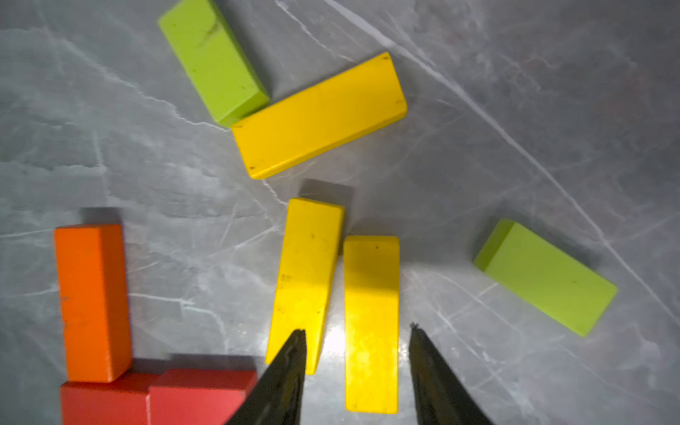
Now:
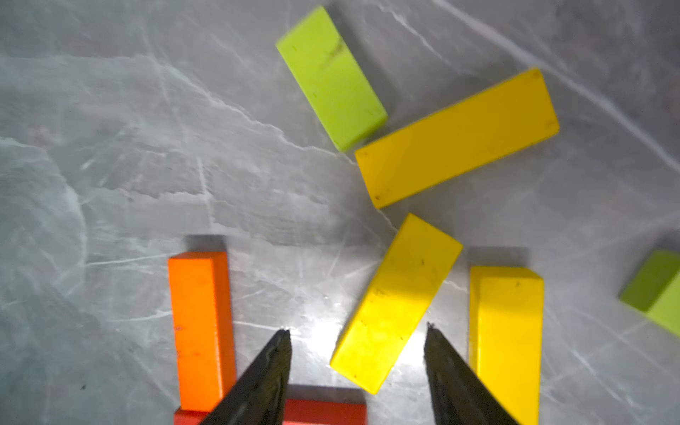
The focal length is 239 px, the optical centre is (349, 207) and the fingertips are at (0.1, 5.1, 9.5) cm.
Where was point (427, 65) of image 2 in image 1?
[306, 49]
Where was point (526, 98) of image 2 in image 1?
[378, 78]
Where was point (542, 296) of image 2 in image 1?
[398, 260]
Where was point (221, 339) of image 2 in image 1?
[109, 310]
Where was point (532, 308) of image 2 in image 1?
[389, 270]
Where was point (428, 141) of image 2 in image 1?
[296, 116]
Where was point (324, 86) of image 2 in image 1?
[203, 63]
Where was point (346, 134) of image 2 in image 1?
[224, 109]
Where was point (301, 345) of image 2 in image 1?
[195, 315]
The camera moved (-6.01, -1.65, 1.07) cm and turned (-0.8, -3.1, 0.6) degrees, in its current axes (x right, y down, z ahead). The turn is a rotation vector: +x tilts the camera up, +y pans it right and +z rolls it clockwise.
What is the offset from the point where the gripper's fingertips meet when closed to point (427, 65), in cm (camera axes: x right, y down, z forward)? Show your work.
Same point in image 1: (306, 49)
Lens distortion: small
With the camera's turn undone = (306, 49) rotated by (0.8, 3.1, -0.6) degrees = (317, 46)
Shift in x = 317 - 427 = -110 px
Pixels from centre = 317 - 349 = -32 px
Depth = (focal length · move right - pixels from centre · move ahead) / shift = (239 · (-6.01) - (-32) · 1.07) / (-110) = (-1436.39 - (-34.24)) / (-110) = -1402.15 / (-110) = 12.7 cm
Right of the camera ≈ 4.2 cm
Down from the camera ≈ -7.0 cm
Offset = (right, down, depth) - fingertips = (4.2, -7.0, 12.7) - (0.1, 5.1, 9.5) = (4.1, -12.1, 3.2) cm
If I closed now, would that point be between the fingertips? no
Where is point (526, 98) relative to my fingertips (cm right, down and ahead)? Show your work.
Same point in image 1: (378, 78)
Lens distortion: small
With the camera's turn undone = (378, 78) rotated by (0.8, 3.1, -0.6) degrees = (390, 72)
Shift in x = 390 - 526 = -136 px
Pixels from centre = 390 - 349 = 41 px
Depth = (focal length · move right - pixels from centre · move ahead) / shift = (239 · (-6.01) - 41 · 1.07) / (-136) = (-1436.39 - 43.87) / (-136) = -1480.26 / (-136) = 10.9 cm
Right of the camera ≈ 8.0 cm
Down from the camera ≈ -4.6 cm
Offset = (right, down, depth) - fingertips = (8.0, -4.6, 10.9) - (0.1, 5.1, 9.5) = (7.9, -9.7, 1.4) cm
If I closed now, would that point be between the fingertips? no
